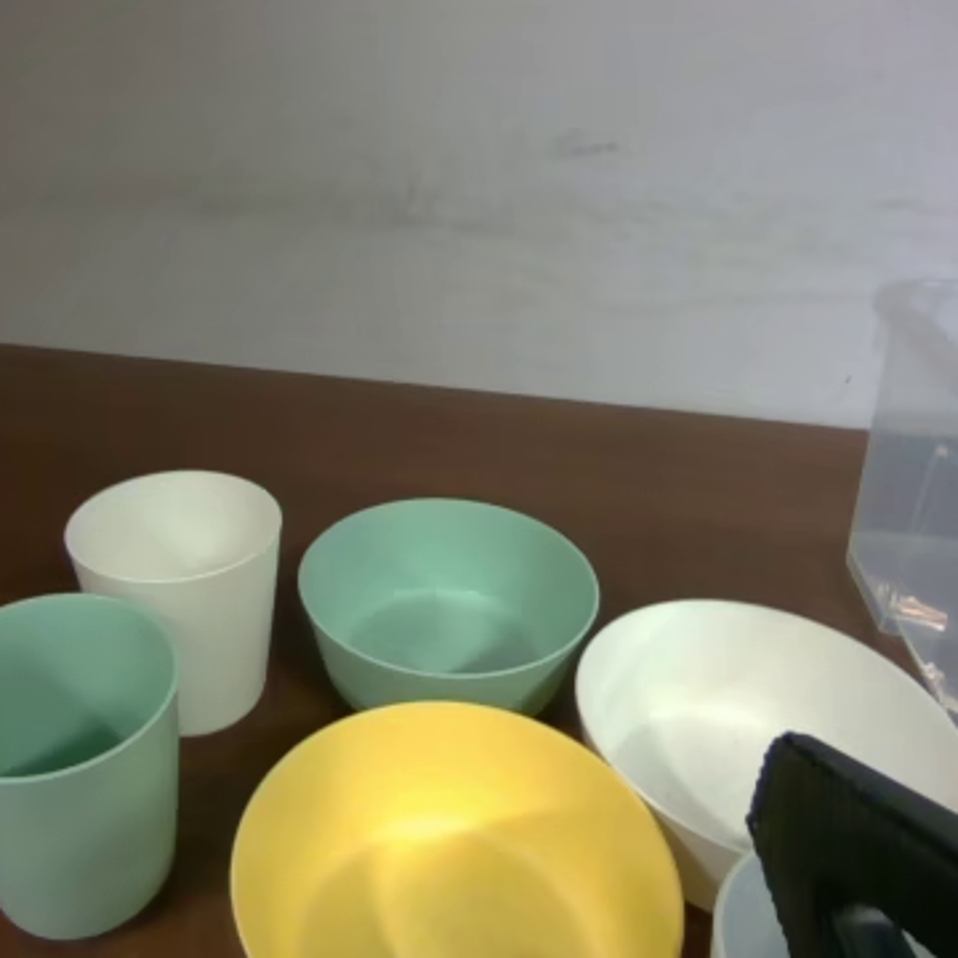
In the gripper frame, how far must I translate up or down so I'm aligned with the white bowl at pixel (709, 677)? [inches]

5.8 in down

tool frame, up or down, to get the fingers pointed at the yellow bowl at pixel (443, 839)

down

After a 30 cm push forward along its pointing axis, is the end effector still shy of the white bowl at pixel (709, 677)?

nope

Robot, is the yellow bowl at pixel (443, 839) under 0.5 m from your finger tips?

yep

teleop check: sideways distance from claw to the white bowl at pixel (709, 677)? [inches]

5.5 in right

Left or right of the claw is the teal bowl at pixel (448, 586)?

right

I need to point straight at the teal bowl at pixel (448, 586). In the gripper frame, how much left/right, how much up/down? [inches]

1.7 in right, 6.0 in down

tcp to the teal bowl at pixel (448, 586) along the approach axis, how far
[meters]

~0.275 m

